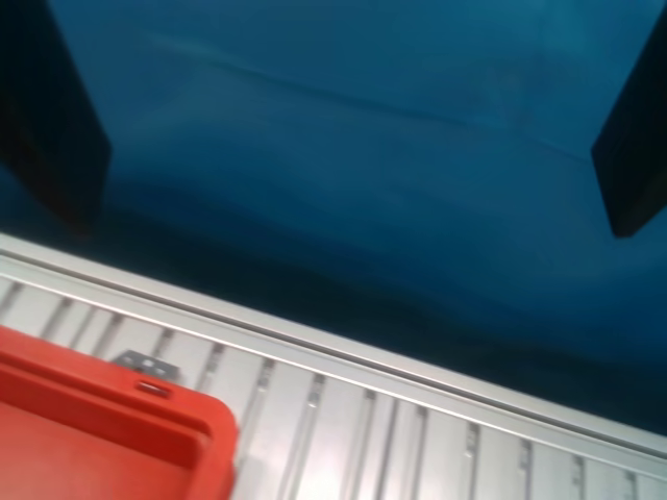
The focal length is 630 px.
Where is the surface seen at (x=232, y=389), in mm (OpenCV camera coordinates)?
(-74, 107, 466)

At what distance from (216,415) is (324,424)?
0.375 ft

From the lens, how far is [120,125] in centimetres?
50.9

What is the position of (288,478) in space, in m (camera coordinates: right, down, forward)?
(-0.031, 0.160, 0.433)

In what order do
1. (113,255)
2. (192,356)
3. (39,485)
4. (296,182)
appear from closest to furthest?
1. (39,485)
2. (192,356)
3. (296,182)
4. (113,255)

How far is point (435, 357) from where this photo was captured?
617mm

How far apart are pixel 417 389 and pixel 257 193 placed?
0.203m

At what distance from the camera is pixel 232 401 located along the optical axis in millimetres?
460

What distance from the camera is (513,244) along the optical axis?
50.1 cm

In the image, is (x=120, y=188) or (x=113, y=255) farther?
(x=113, y=255)

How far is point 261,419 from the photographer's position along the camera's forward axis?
455mm

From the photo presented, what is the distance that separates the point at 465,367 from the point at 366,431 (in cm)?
18.5

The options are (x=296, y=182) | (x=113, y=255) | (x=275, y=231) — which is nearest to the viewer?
(x=296, y=182)

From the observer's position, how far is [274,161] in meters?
0.499

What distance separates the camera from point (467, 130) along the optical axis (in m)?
0.439

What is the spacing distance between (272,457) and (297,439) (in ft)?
0.072

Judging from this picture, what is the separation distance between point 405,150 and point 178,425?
0.795 ft

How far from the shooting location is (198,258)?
0.601m

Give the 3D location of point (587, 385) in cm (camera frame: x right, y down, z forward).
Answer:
(23.5, 13.3, 59.5)

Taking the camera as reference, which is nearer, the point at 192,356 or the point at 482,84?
the point at 482,84

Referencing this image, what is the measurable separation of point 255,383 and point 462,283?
196mm

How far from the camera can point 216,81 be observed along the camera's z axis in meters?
0.459

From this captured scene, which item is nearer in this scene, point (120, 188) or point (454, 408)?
point (454, 408)
